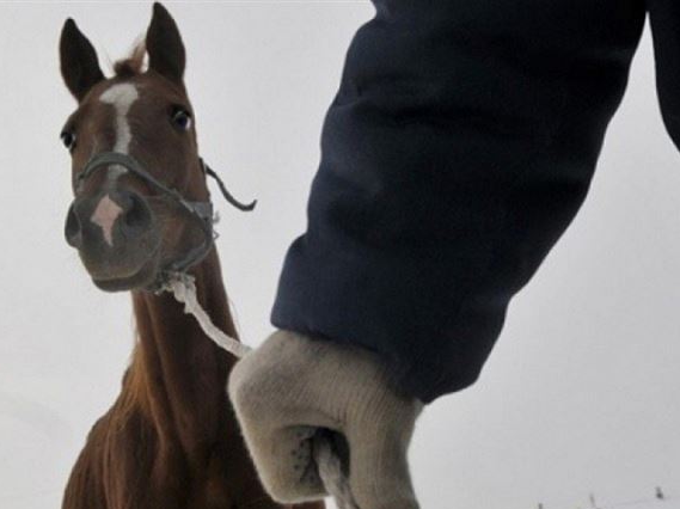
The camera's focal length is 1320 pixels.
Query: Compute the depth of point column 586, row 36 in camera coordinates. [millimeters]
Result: 1636 mm, roughly.
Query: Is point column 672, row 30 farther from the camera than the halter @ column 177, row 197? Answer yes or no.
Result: No
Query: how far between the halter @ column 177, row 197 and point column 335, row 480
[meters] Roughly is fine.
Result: ~1.51 m
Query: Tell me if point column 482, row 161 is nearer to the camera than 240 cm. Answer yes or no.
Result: Yes
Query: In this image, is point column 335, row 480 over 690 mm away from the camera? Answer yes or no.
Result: Yes
